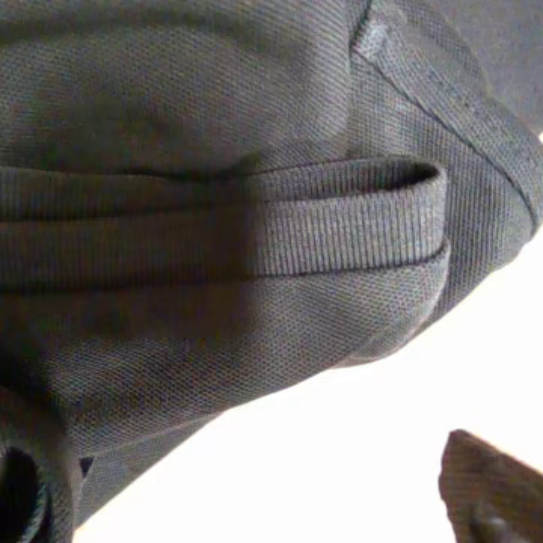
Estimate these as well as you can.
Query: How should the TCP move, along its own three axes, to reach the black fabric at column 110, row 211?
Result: Left 19 millimetres, up 41 millimetres, forward 19 millimetres.
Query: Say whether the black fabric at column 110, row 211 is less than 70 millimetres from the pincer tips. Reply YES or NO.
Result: YES.
